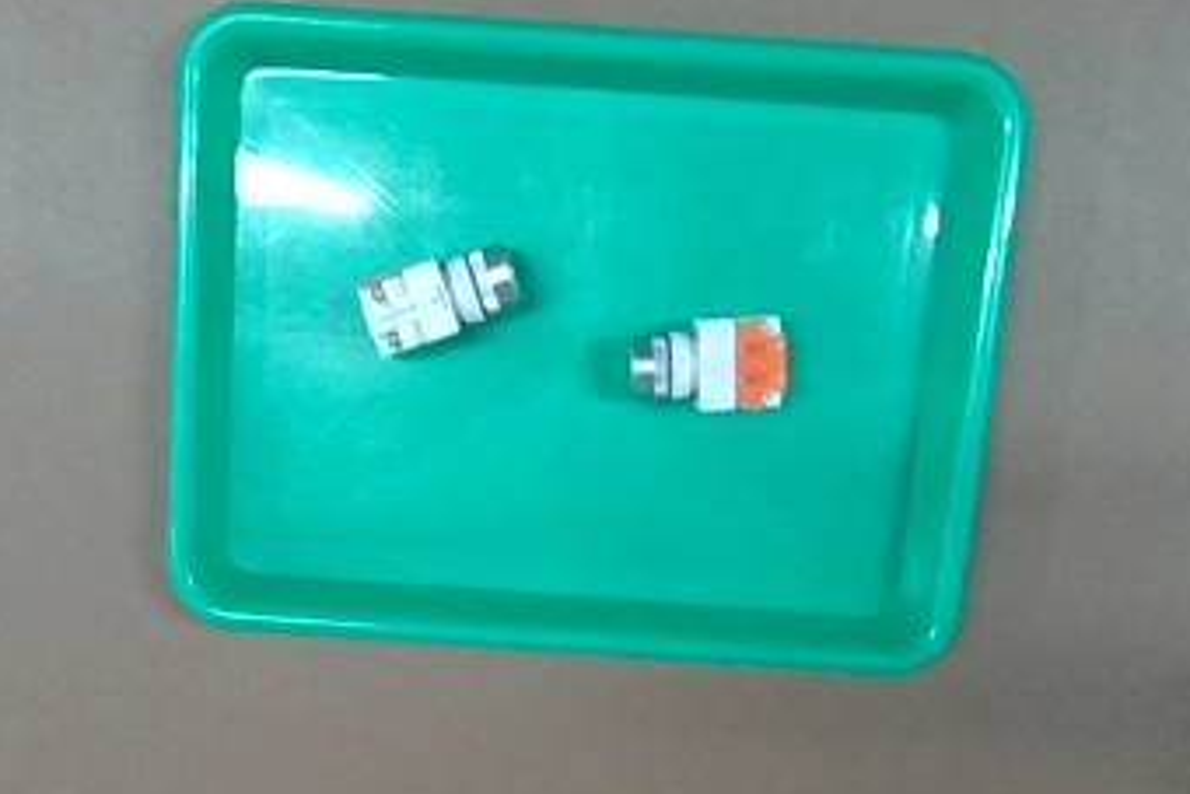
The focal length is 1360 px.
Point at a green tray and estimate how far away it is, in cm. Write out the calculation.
Position in the image: (596, 533)
Edges: (169, 311), (996, 370)
Size in pixels = sqrt((996 - 169)**2 + (370 - 311)**2) = 829 px
Actual size ~ 34.0 cm
Distance from the camera = focal length * actual size / size in pixels = 1360 * 34.0 / 829 = 55.8 cm
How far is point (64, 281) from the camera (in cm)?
57.3
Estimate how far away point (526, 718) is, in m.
0.61
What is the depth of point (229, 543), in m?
0.59
